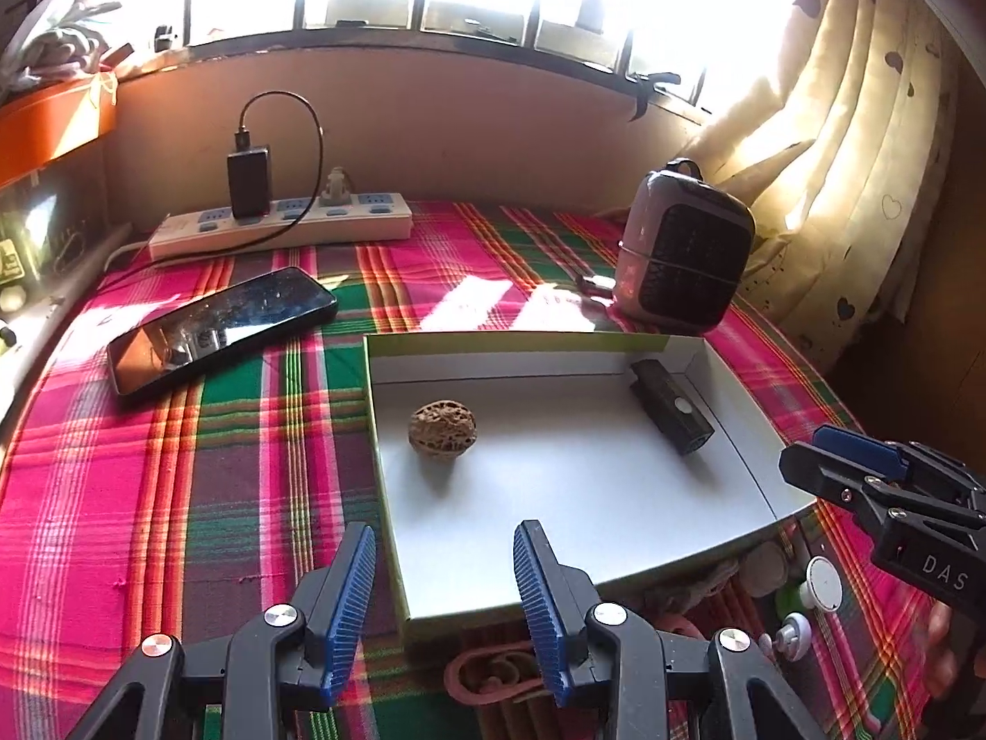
the walnut breadth (m):
0.031
distant one of the phone seen at (208, 332), the walnut:
phone
